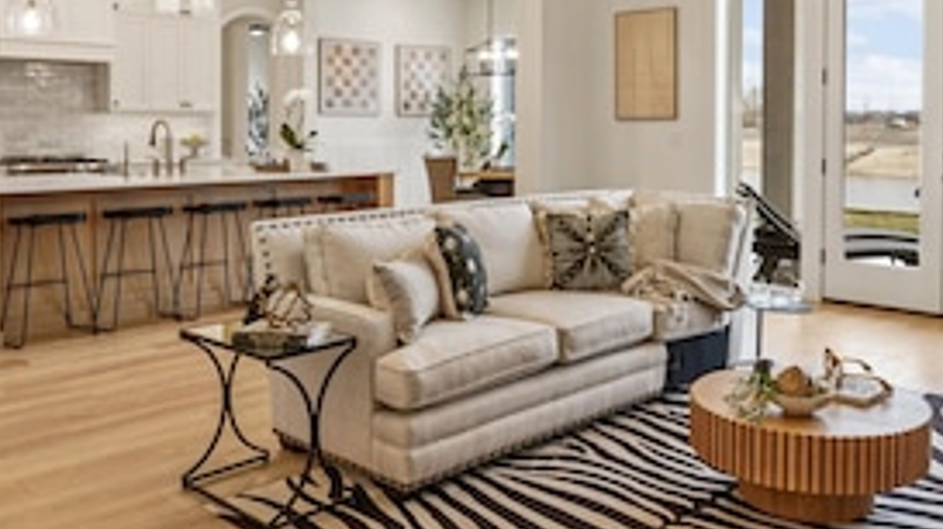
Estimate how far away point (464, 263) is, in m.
3.826
